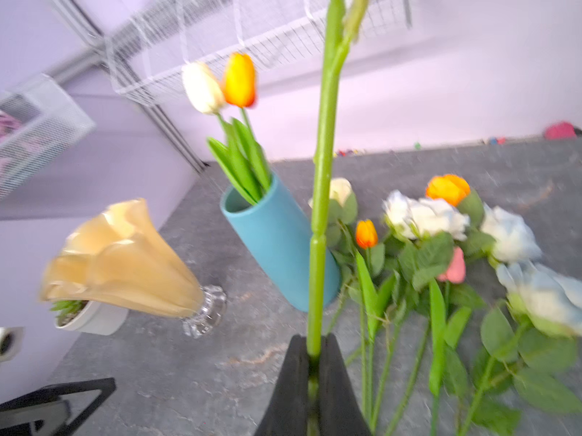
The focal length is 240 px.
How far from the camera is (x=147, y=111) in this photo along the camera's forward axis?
2.469ft

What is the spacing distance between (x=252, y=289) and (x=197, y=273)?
160 millimetres

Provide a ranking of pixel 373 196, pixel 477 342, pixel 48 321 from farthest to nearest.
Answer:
pixel 48 321 → pixel 373 196 → pixel 477 342

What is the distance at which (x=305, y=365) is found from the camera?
0.078 meters

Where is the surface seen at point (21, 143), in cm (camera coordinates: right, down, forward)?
(-46.4, -12.0, 45.6)

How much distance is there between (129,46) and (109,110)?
0.163 meters

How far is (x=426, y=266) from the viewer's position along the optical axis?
0.302 m

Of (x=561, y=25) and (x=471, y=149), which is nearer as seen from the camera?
(x=561, y=25)

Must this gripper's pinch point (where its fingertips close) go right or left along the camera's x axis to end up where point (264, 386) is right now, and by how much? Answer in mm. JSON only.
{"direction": "left", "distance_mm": 43}

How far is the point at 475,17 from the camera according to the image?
1.097ft

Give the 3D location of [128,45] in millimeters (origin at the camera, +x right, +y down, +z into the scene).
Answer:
(-402, -401, 631)

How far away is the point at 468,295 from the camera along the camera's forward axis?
0.966 feet

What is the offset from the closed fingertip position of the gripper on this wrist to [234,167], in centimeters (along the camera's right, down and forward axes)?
(-6.4, -9.7, 15.7)

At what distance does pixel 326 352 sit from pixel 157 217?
0.828m

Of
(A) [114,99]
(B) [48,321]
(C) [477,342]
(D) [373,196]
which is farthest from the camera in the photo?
(A) [114,99]

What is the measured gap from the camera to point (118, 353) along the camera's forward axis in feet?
1.677

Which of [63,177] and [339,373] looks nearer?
[339,373]

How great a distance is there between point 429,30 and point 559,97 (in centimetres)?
23.2

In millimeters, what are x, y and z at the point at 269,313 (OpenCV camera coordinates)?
(-34, 150, 420)

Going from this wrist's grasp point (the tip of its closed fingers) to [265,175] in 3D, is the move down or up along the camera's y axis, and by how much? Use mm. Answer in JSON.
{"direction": "up", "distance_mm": 91}

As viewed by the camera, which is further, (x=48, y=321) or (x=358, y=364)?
(x=48, y=321)

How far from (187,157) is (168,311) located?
58.8 cm

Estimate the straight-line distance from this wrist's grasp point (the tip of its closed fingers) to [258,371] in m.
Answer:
0.324

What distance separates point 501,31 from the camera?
33.1 cm

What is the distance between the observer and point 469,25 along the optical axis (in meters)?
0.343

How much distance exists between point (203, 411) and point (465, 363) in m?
0.360

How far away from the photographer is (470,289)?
297mm
